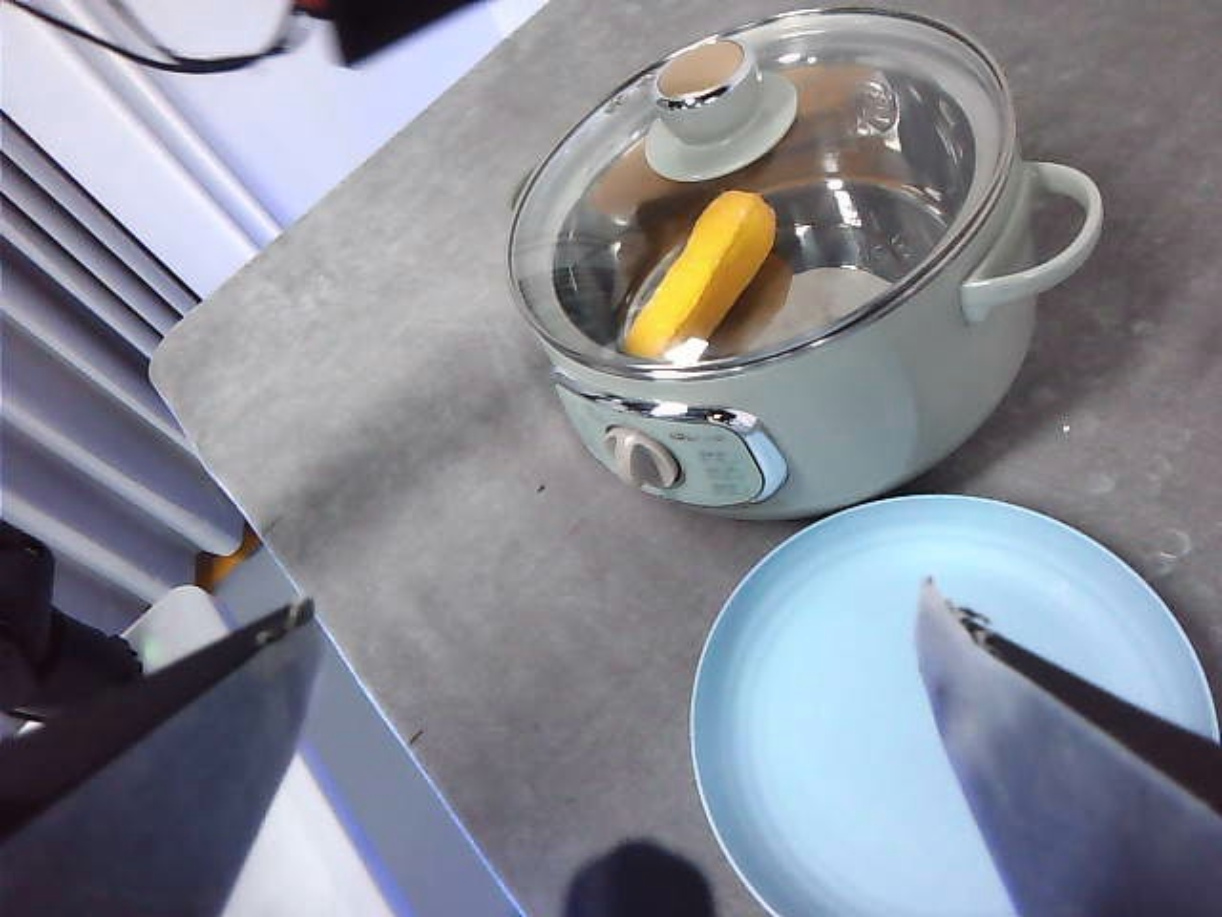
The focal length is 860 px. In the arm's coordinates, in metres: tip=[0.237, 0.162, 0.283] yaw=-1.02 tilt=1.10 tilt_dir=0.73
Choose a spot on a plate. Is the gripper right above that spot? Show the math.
Plate: pixel (821, 648)
Going straight down, the gripper lands: below the image
Error right in the image ≈ 0.009 m
Error up in the image ≈ 0.122 m
Image right, in the arm's axes = (cos(yaw), sin(yaw)) = (cos(-1.02), sin(-1.02)) = (0.523, -0.852)
Image up, in the arm's axes = (-sin(yaw), cos(yaw)) = (0.852, 0.523)
Move = error right × image right + error up × image up = 0.009 × (0.523, -0.852) + 0.122 × (0.852, 0.523) = (0.109, 0.056) m
New position = tip + move = (0.237, 0.162) + (0.109, 0.056) = (0.346, 0.218) m
Distance to move = √(0.109² + 0.056²) = 0.123 m
Lined up (within 0.02 m)? 0.123 ≥ 0.02, so no
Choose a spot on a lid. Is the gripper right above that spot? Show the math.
Lid: pixel (860, 125)
Going straight down, the gripper lands: below the image
Error right in the image ≈ 0.079 m
Error up in the image ≈ 0.367 m
Image right, in the arm's axes = (cos(yaw), sin(yaw)) = (cos(-1.02), sin(-1.02)) = (0.523, -0.852)
Image up, in the arm's axes = (-sin(yaw), cos(yaw)) = (0.852, 0.523)
Move = error right × image right + error up × image up = 0.079 × (0.523, -0.852) + 0.367 × (0.852, 0.523) = (0.354, 0.125) m
New position = tip + move = (0.237, 0.162) + (0.354, 0.125) = (0.591, 0.287) m
Distance to move = √(0.354² + 0.125²) = 0.375 m
Lined up (within 0.02 m)? 0.375 ≥ 0.02, so no
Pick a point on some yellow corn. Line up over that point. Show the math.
Yellow corn: pixel (732, 237)
Going straight down, the gripper lands: below the image
Error right in the image ≈ 0.002 m
Error up in the image ≈ 0.322 m
Image right, in the arm's axes = (cos(yaw), sin(yaw)) = (cos(-1.02), sin(-1.02)) = (0.523, -0.852)
Image up, in the arm's axes = (-sin(yaw), cos(yaw)) = (0.852, 0.523)
Move = error right × image right + error up × image up = 0.002 × (0.523, -0.852) + 0.322 × (0.852, 0.523) = (0.275, 0.167) m
New position = tip + move = (0.237, 0.162) + (0.275, 0.167) = (0.512, 0.329) m
Distance to move = √(0.275² + 0.167²) = 0.322 m
Lined up already (within 0.02 m)? 0.322 ≥ 0.02, so no
